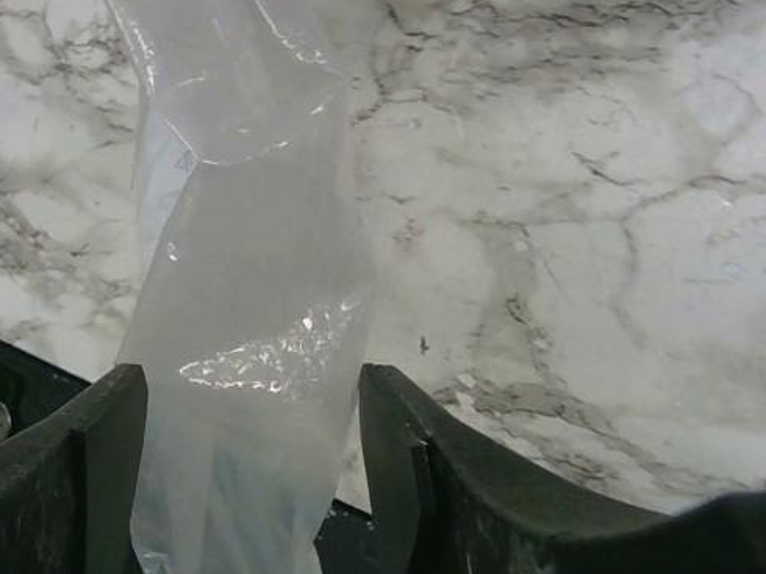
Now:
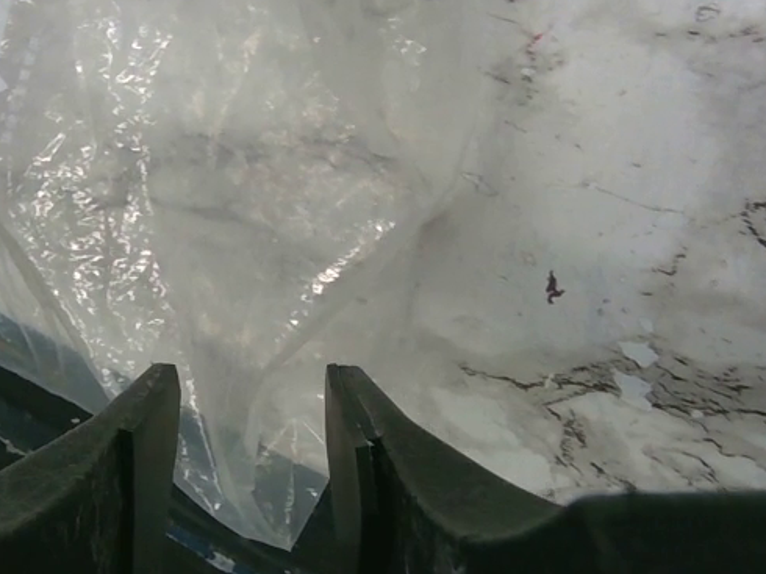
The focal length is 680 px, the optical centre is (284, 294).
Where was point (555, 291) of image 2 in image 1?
[425, 347]
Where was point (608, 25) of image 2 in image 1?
[442, 217]
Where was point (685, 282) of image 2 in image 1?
[485, 339]
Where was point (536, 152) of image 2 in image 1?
[413, 274]
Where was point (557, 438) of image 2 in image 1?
hidden
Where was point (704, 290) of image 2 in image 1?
[493, 343]
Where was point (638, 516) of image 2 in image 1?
on the gripper
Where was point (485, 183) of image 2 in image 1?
[389, 290]
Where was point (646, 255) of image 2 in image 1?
[466, 326]
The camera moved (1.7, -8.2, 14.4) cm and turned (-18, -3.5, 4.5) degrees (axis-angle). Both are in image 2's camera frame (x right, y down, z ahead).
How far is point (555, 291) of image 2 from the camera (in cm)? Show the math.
Match in image 1: (425, 347)
Lens distortion: small
With the camera's turn undone = (425, 347) rotated by (18, 3.5, -4.5) degrees = (469, 116)
Shift in y = 116 − 291 = -175 px
Pixels from centre = 116 − 294 = -178 px
Depth = (focal length × move down − pixels from centre × move ahead) / shift = (680 × (-8.2) − (-178) × 14.4) / (-175) = (-5576 − (-2563.2)) / (-175) = -3012.8 / (-175) = 17.2 cm
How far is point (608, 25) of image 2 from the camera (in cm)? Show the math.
Match in image 1: (442, 217)
Lens distortion: small
With the camera's turn undone = (442, 217) rotated by (18, 3.5, -4.5) degrees = (488, -35)
Shift in x = 488 − 608 = -120 px
Pixels from centre = 488 − 284 = 204 px
Depth = (focal length × move right − pixels from centre × move ahead) / shift = (680 × 1.7 − 204 × 14.4) / (-120) = (1156 − 2937.6) / (-120) = -1781.6 / (-120) = 14.8 cm
